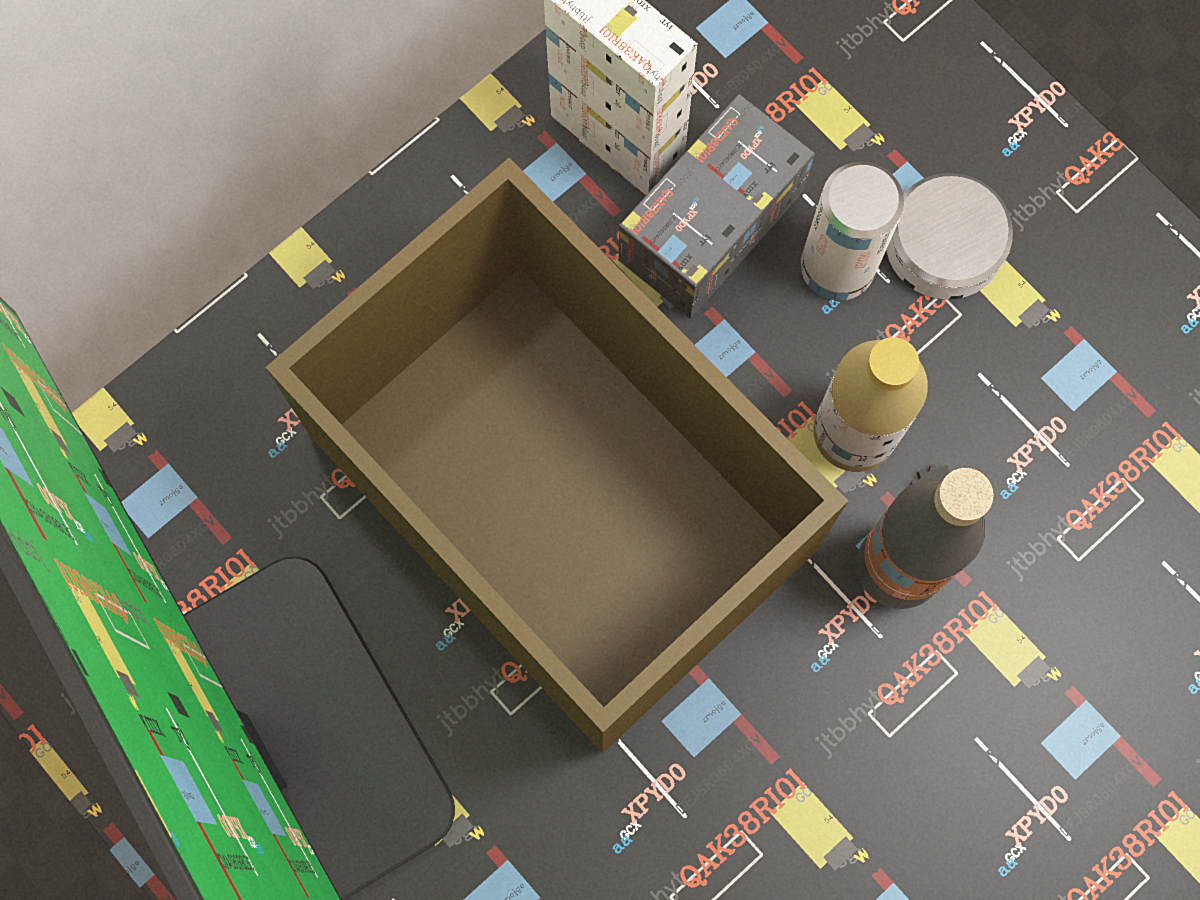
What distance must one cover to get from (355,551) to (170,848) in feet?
1.796

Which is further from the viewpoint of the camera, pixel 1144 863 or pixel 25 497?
pixel 1144 863

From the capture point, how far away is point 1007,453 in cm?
125.1

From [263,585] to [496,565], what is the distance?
0.158m

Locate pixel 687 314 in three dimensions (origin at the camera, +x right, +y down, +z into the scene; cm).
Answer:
(6.2, -9.6, 127.0)

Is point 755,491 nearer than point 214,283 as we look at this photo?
Yes

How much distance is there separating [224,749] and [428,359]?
392mm

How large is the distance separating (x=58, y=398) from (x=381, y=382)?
0.232 m

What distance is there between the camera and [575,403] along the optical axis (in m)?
1.257

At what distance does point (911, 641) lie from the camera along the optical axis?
122.0 centimetres

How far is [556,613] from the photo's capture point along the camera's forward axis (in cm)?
122.2

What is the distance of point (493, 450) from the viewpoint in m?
1.249

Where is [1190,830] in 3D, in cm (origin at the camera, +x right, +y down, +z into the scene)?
(39.1, 25.2, 119.0)

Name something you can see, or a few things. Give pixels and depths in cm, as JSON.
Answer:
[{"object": "bottle", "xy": [925, 538], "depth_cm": 106.5}, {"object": "box", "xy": [621, 83], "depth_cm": 115.3}]

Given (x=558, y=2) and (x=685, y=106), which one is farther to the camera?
(x=685, y=106)

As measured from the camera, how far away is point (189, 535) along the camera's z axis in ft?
4.061

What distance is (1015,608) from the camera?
1226 millimetres

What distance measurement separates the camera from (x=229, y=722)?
1023mm
